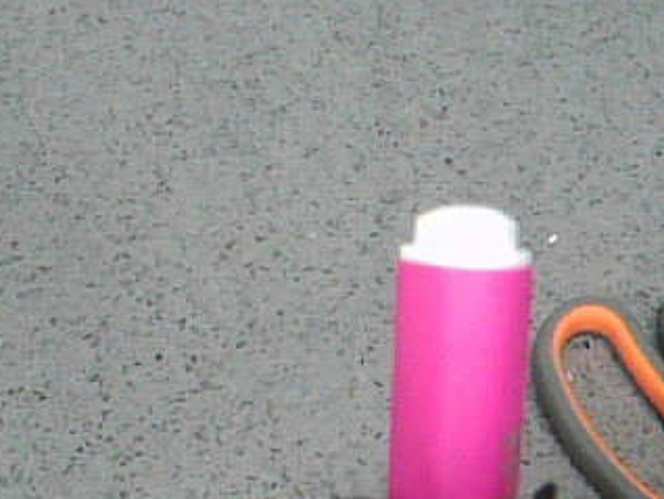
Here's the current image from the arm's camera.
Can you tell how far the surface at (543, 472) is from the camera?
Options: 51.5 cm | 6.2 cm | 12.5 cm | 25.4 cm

25.4 cm

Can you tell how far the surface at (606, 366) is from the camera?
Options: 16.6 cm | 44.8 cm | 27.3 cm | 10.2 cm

27.3 cm

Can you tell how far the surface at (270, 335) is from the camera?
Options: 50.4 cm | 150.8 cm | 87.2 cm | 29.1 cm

29.1 cm

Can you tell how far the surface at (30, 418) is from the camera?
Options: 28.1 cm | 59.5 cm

28.1 cm

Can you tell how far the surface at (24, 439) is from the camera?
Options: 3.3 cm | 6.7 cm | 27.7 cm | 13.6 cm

27.7 cm

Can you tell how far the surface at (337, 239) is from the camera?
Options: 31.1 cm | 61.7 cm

31.1 cm

